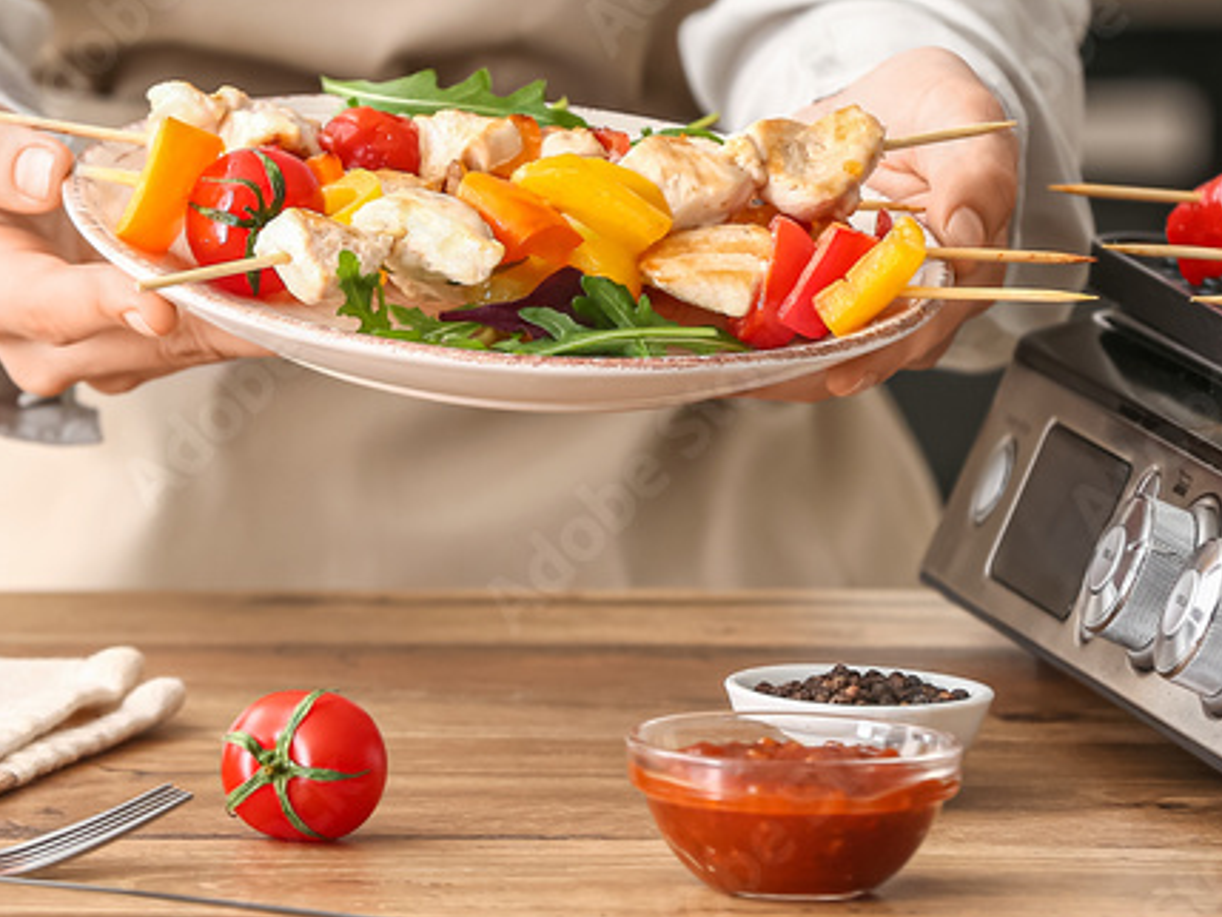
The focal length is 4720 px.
- nearest pick (the spot at 1086,542, the glass bowl): The glass bowl.
- the white plate observed depth: 138 centimetres.
- the spot at 1063,579 z-depth: 149 centimetres.
- camera-to-spot at 1015,525 distance: 153 centimetres.
- the spot at 1140,647 distance to camera: 143 centimetres.
